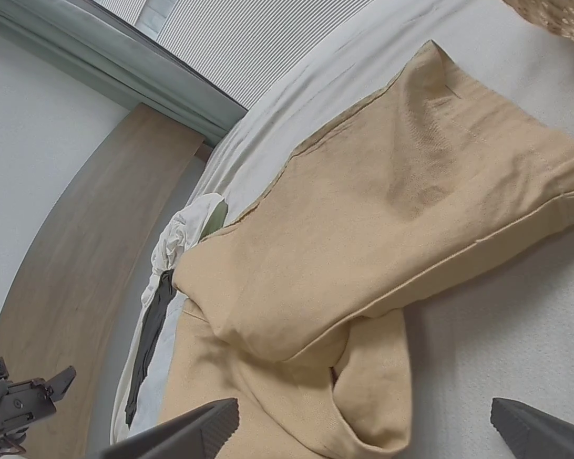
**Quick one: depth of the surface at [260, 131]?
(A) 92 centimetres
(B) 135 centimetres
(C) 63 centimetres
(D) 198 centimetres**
(C)

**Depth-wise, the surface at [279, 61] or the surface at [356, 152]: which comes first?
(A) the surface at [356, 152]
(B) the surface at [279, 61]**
(A)

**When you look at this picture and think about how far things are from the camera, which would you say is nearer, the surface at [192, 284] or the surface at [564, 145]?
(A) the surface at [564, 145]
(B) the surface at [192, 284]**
(A)

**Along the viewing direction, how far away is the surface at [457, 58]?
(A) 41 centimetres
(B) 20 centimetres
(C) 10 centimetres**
(B)

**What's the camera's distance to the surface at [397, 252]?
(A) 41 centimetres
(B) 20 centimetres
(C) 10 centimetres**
(C)

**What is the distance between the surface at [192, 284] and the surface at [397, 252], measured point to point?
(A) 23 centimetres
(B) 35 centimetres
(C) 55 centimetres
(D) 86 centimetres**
(A)

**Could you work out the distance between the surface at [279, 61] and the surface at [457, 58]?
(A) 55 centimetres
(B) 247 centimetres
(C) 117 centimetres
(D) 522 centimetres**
(C)

